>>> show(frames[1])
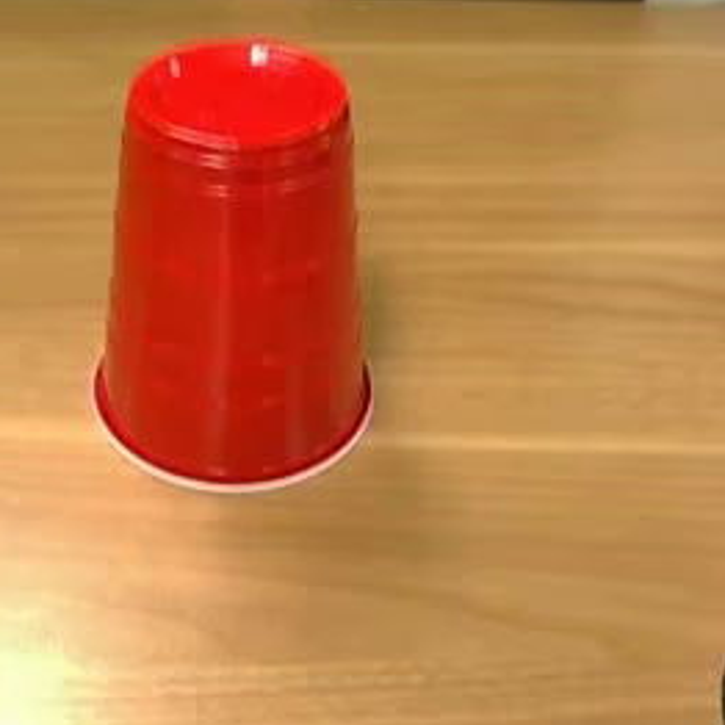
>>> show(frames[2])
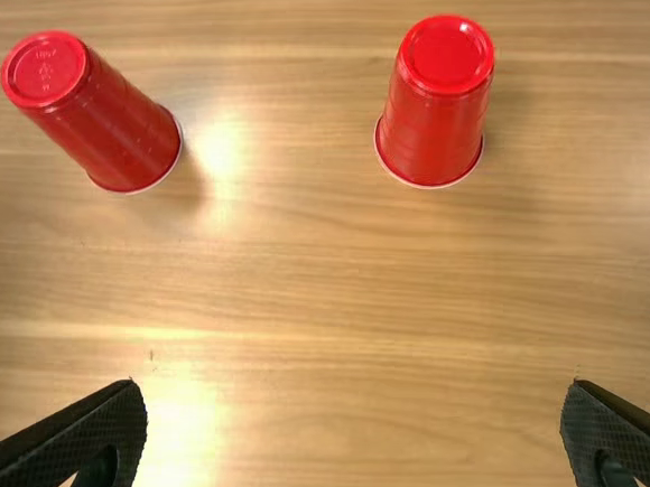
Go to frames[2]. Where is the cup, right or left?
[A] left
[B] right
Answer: B
